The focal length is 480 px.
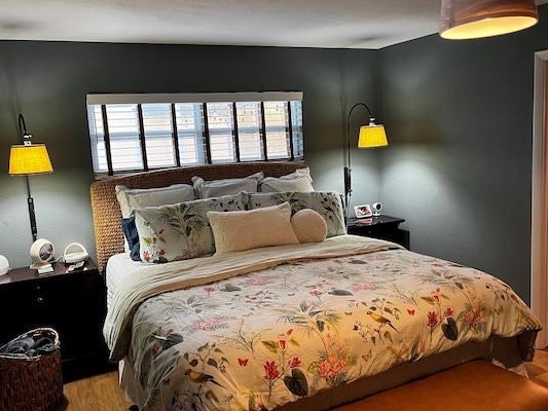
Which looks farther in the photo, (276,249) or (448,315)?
(276,249)

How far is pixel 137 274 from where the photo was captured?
285 centimetres

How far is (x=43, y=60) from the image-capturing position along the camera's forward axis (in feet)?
11.2

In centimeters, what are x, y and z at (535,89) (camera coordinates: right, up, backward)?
(177, 78, -323)

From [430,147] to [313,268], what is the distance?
201 cm

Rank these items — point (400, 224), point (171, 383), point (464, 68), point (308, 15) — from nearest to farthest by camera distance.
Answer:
point (171, 383)
point (308, 15)
point (464, 68)
point (400, 224)

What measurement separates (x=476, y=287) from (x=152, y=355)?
1.60 m

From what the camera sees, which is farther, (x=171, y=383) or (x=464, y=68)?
(x=464, y=68)

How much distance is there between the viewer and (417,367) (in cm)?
221

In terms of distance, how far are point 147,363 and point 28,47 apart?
2509 mm

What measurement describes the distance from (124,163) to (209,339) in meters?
2.26

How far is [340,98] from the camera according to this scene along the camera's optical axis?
4564 mm

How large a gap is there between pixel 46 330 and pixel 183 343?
1591 mm

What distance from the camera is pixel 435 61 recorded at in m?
4.02

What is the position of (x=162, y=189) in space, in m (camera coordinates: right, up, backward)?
(-0.85, 0.12, -3.62)

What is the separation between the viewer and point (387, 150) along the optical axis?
15.5 feet

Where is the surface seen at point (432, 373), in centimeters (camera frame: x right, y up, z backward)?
(74, -79, -225)

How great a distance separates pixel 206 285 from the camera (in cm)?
261

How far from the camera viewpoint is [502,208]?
3576 millimetres

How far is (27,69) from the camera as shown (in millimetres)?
3392

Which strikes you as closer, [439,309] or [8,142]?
[439,309]

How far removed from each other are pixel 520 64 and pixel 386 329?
2.31 metres

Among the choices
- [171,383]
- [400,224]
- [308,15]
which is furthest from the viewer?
[400,224]
